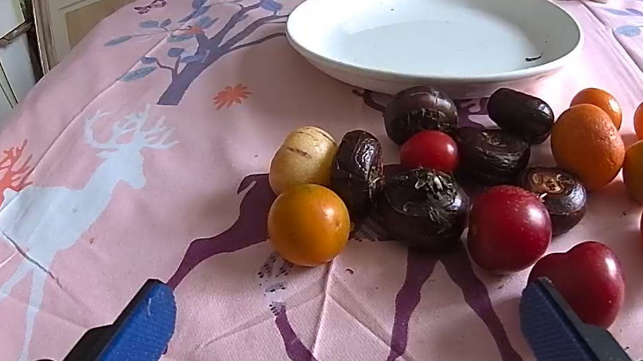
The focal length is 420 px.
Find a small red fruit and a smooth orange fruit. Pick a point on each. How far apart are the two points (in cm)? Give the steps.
Small red fruit: pixel (509, 221), depth ≈ 16.2 cm
Smooth orange fruit: pixel (308, 218), depth ≈ 17.8 cm
Offset in the image plane ≈ 8.3 cm
Depth offset = 17.8 - 16.2 = 1.6 cm
Distance = √(offset in the image plane² + depth offset²) = √(8.3² + 1.6²) = 8.5 cm
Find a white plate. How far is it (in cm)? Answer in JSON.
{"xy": [464, 36], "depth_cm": 36.4}
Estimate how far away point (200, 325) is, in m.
0.172
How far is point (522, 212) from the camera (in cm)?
16.3
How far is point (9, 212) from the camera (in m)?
0.236
